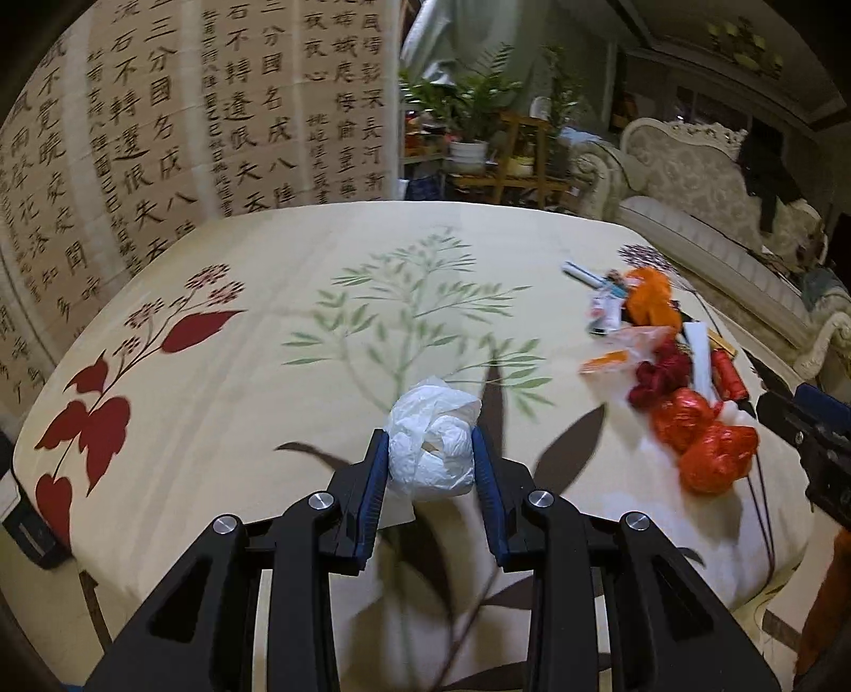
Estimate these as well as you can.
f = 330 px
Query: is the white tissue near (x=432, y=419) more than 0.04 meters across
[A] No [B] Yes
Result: [A] No
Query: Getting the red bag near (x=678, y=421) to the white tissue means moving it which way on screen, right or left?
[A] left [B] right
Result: [A] left
